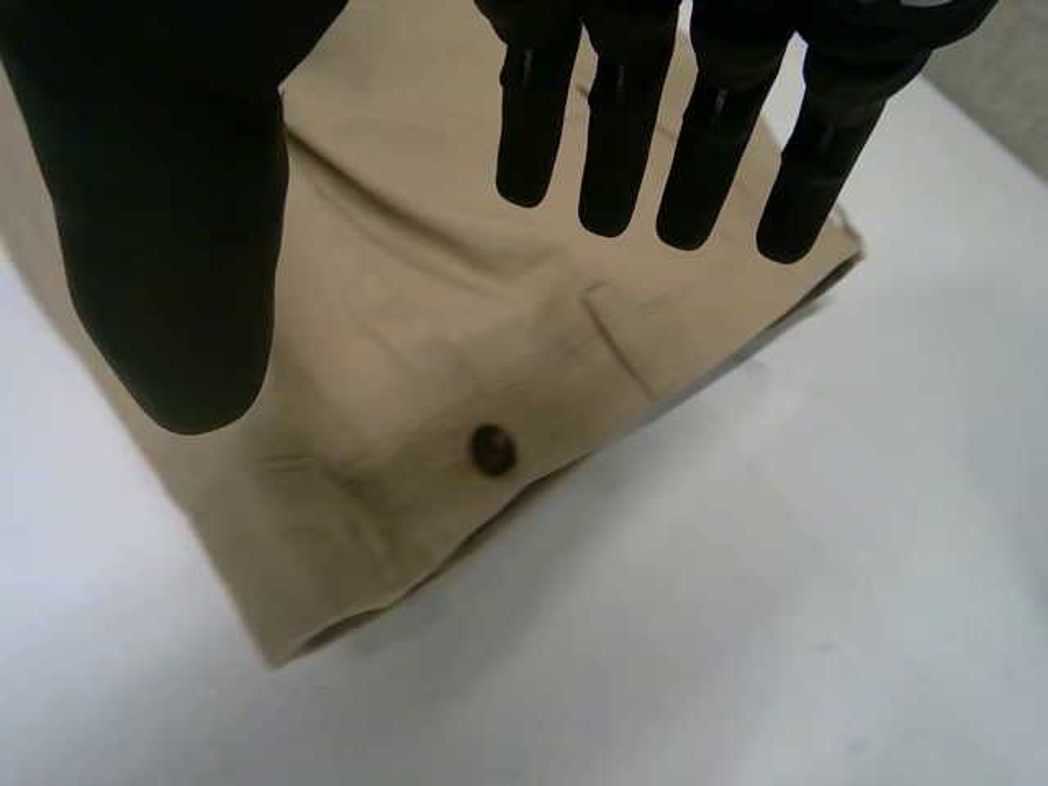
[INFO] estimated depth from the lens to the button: 25.3 cm
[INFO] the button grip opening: 1.8 cm
